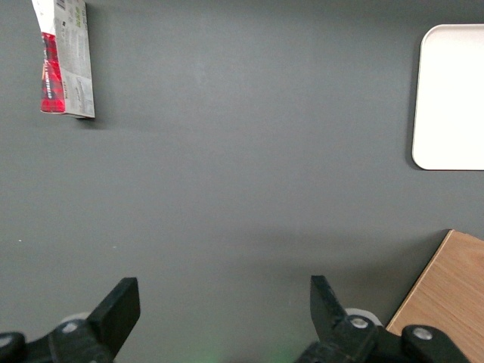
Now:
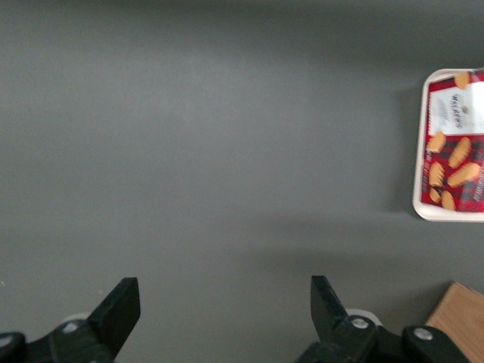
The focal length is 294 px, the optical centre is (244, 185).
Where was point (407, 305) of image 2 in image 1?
[408, 253]
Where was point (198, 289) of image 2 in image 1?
[210, 241]
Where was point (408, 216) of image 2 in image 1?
[408, 169]
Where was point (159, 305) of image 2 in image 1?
[173, 258]
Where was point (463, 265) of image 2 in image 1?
[459, 213]
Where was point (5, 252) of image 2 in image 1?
[23, 210]
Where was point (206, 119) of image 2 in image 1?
[216, 76]
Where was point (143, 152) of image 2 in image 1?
[156, 109]
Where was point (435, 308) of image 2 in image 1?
[434, 255]
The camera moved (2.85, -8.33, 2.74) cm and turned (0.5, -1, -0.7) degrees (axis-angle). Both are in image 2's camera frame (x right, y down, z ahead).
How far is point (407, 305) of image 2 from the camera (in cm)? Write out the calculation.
Same point in image 1: (408, 253)
Lens distortion: small
With the camera's turn undone = (408, 253) rotated by (-0.5, 1, 0.7) degrees = (414, 258)
Shift in y = 258 - 305 = -47 px
Pixels from centre = 258 - 185 = 73 px
Depth = (focal length * move down - pixels from centre * move ahead) / shift = (294 * (-8.33) - 73 * 2.74) / (-47) = (-2449.02 - 200.02) / (-47) = -2649.04 / (-47) = 56.4 cm
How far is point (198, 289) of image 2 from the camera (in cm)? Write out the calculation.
Same point in image 1: (210, 241)
Lens distortion: small
With the camera's turn undone = (210, 241) rotated by (-0.5, 1, 0.7) degrees = (214, 243)
Shift in y = 243 - 289 = -46 px
Pixels from centre = 243 - 185 = 58 px
Depth = (focal length * move down - pixels from centre * move ahead) / shift = (294 * (-8.33) - 58 * 2.74) / (-46) = (-2449.02 - 158.92) / (-46) = -2607.94 / (-46) = 56.7 cm
